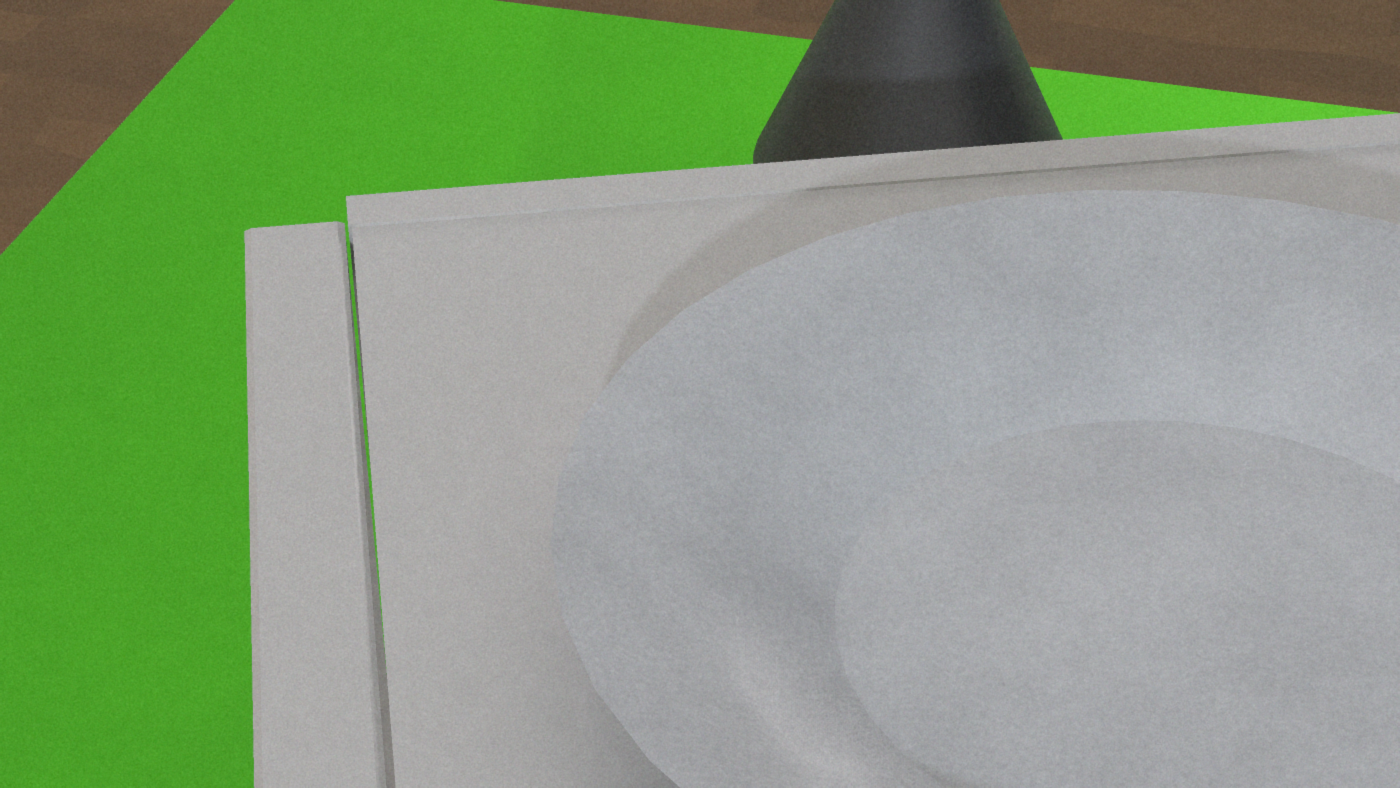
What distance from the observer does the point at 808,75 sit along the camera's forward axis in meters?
0.50

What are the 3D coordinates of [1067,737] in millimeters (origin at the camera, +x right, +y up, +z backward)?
(39, -37, -297)

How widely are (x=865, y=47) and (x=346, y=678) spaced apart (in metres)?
0.21

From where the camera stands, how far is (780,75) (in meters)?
0.81

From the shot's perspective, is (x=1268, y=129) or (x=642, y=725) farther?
(x=1268, y=129)

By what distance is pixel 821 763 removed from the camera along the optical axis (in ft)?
0.93

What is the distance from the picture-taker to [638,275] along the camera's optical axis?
38.1 cm

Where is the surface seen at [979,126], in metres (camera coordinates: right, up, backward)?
(0.049, 0.047, -0.493)

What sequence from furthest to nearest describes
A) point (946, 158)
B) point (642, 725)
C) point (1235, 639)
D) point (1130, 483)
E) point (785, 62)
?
point (785, 62) → point (946, 158) → point (1130, 483) → point (1235, 639) → point (642, 725)

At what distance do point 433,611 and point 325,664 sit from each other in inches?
0.58

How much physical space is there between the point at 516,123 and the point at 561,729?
1.616ft

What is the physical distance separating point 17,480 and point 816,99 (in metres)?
0.24

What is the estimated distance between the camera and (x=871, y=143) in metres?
0.49

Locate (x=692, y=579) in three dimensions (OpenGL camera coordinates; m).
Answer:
(-0.001, -0.020, -0.306)

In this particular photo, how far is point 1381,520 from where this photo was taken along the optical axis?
32.8 centimetres

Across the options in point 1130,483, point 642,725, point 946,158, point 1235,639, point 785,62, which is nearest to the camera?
point 642,725

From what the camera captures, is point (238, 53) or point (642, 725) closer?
point (642, 725)

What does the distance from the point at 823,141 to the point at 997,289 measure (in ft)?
0.49

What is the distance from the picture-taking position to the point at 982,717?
0.30 metres

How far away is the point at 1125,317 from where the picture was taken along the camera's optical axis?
13.83 inches

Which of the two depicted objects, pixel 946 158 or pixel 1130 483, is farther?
pixel 946 158

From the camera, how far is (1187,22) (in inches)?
106.07

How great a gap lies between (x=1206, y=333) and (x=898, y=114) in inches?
5.91
